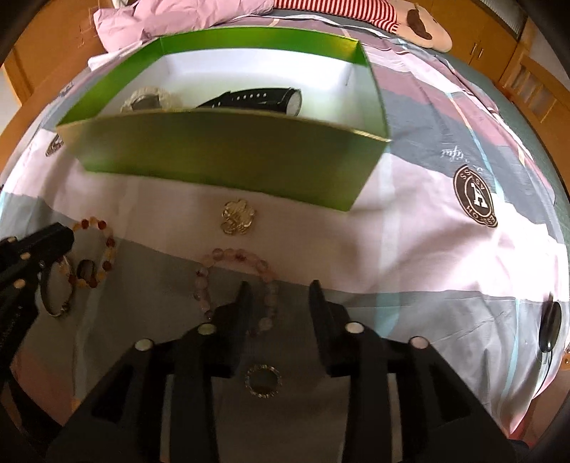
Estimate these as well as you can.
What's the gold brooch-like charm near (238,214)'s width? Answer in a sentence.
The gold brooch-like charm near (238,214) is approximately 0.8 inches in width.
